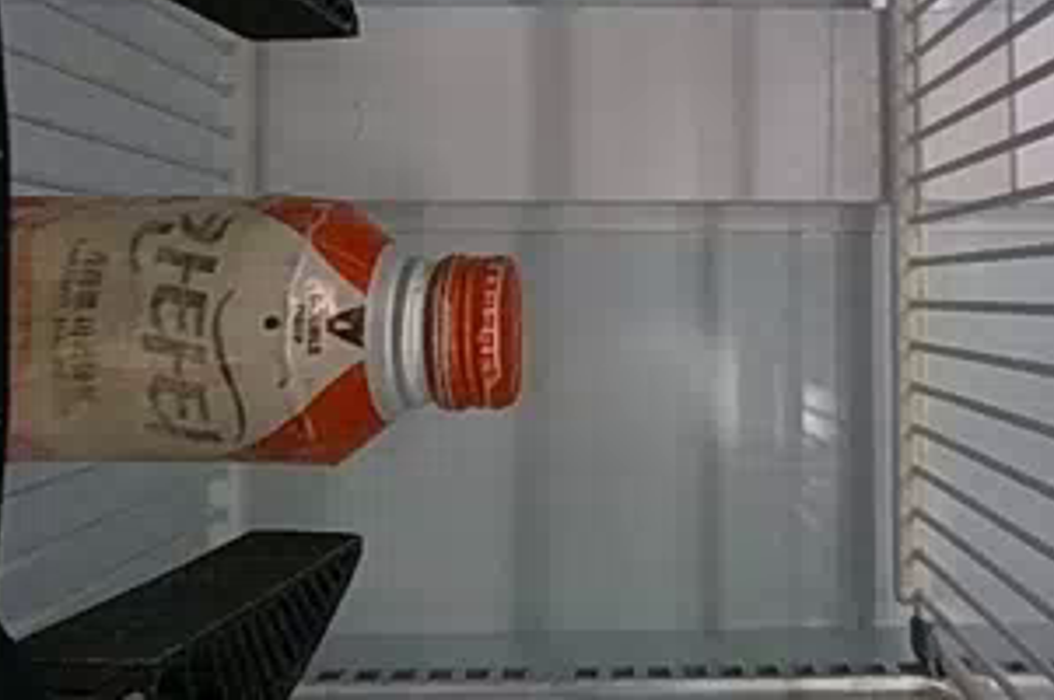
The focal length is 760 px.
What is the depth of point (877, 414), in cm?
34.0
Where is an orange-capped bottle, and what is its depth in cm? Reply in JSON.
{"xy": [232, 330], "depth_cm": 15.4}
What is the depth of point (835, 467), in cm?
33.9
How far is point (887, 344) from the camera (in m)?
0.340
